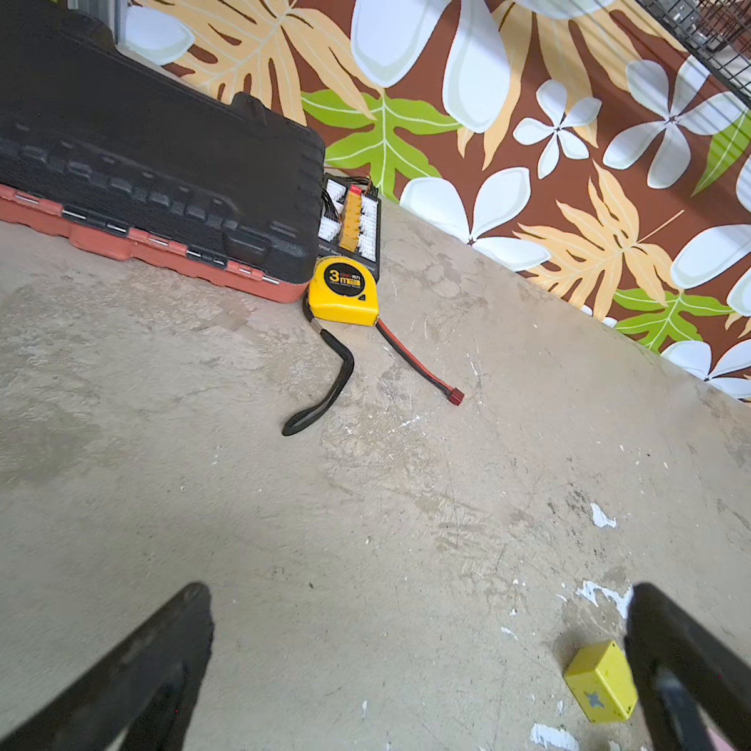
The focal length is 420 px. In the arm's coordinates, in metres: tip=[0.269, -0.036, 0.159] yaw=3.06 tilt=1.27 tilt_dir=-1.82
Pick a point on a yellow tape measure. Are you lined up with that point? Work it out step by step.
Yellow tape measure: pixel (344, 285)
Spot straight below the gripper: (252, 710)
Error right in the image ≈ -0.001 m
Error up in the image ≈ 0.263 m
Image right, in the arm's axes = (cos(yaw), sin(yaw)) = (cos(3.06), sin(3.06)) = (-0.997, 0.082)
Image up, in the arm's axes = (-sin(yaw), cos(yaw)) = (-0.082, -0.997)
Move = error right * image right + error up * image up = -0.001 * (-0.997, 0.082) + 0.263 * (-0.082, -0.997) = (-0.021, -0.262) m
Goal = tip + move = (0.269, -0.036) + (-0.021, -0.262) = (0.248, -0.298) m
Distance to move = sqrt((-0.021)^2 + (-0.262)^2) = 0.263 m
Lined up (within 0.02 m)? 0.263 >= 0.02, so no
